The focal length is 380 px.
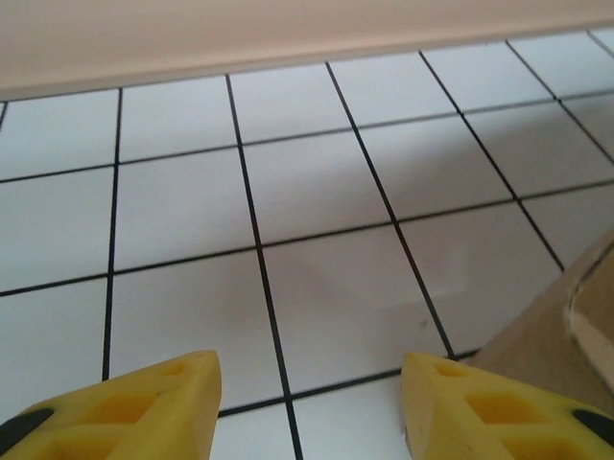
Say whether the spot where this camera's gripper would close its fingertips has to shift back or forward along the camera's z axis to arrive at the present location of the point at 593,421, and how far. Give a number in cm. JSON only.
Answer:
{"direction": "back", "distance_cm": 3.2}

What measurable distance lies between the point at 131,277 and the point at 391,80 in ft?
0.952

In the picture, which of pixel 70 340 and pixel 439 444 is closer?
pixel 439 444

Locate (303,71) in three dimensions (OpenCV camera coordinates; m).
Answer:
(-0.002, -0.158, 0.371)

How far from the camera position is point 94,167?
30.1cm

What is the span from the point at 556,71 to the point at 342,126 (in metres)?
0.236

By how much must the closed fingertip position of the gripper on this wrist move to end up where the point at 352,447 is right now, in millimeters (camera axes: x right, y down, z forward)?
(23, 79, 104)

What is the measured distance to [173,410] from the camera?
0.065m

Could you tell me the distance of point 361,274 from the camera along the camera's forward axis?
252 millimetres

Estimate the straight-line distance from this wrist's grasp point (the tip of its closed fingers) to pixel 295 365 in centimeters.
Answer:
13.4

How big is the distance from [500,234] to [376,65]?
0.211m

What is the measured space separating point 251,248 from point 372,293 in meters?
0.087

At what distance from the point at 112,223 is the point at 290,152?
145mm

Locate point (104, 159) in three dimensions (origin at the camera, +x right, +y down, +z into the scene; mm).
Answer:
(-163, -59, 305)

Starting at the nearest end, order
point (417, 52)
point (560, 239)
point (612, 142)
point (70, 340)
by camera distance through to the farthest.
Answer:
point (70, 340)
point (560, 239)
point (612, 142)
point (417, 52)

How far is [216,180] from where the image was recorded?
295 millimetres

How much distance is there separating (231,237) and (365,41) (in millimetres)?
272

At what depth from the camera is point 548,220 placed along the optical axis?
279 mm

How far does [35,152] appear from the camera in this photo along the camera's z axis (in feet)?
1.011

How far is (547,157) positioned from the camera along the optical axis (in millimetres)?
313

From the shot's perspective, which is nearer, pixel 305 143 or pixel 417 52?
pixel 305 143

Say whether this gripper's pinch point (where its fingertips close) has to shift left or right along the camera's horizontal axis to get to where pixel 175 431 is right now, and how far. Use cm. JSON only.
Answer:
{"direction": "left", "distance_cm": 2.4}

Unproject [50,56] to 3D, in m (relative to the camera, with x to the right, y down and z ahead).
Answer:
(-0.240, -0.166, 0.354)

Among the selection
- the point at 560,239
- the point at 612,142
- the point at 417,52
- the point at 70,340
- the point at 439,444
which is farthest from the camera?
the point at 417,52

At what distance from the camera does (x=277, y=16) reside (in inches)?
14.59

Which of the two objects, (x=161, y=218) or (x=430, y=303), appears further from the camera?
(x=161, y=218)

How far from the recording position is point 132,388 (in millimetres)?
72
